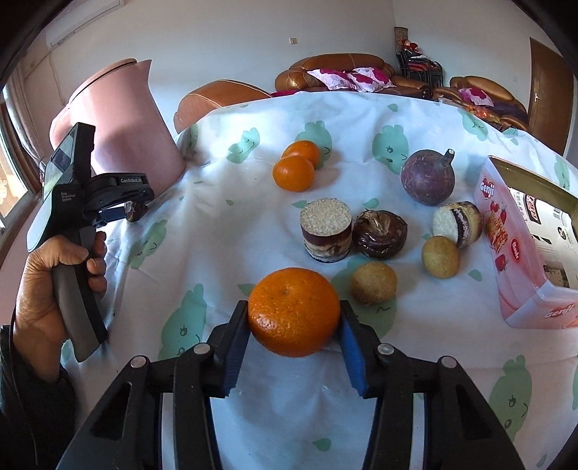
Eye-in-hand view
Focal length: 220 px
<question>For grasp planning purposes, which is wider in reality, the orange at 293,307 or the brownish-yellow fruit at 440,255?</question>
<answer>orange</answer>
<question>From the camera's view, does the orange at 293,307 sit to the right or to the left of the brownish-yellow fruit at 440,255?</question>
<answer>left</answer>
